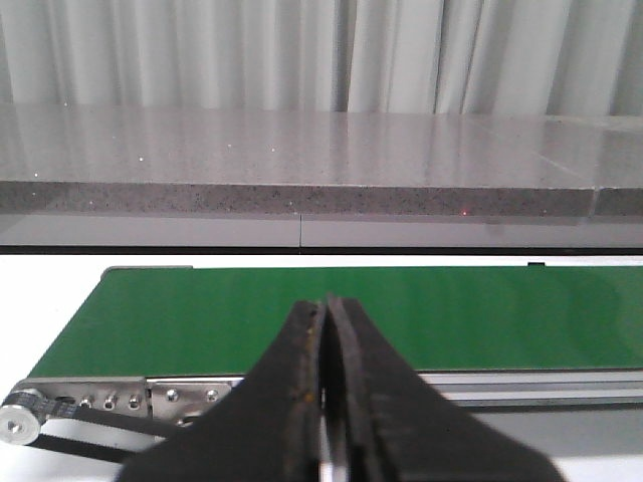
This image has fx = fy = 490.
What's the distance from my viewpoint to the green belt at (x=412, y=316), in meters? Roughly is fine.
Around 0.38 m.

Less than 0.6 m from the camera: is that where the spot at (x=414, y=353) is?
yes

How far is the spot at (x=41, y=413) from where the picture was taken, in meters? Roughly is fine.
Estimated at 0.28 m.

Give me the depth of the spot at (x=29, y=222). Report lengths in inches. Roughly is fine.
That's 24 in.

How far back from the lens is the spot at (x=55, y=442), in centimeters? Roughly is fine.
It's roughly 29 cm from the lens.

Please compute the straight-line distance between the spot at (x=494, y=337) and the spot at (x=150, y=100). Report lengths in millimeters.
About 944 mm, straight-line.

